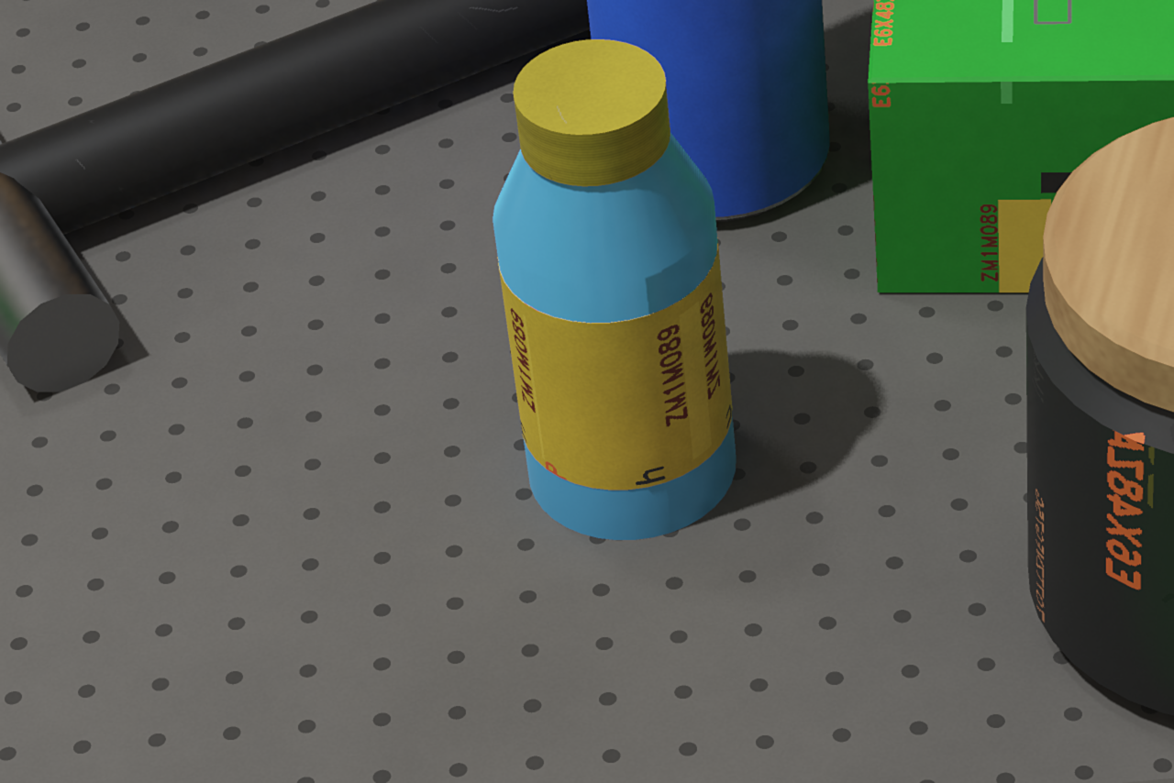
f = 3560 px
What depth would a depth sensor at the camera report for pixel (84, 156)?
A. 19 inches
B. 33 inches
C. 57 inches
B. 33 inches
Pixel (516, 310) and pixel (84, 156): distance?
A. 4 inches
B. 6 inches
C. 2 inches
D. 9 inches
B. 6 inches
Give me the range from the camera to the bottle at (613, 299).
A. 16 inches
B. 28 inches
B. 28 inches
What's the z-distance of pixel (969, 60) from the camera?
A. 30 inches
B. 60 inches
A. 30 inches
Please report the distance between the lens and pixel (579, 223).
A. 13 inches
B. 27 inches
B. 27 inches
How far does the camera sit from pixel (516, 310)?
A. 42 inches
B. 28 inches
B. 28 inches
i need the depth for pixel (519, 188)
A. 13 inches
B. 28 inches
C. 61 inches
B. 28 inches
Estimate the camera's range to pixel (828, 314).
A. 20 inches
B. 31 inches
B. 31 inches
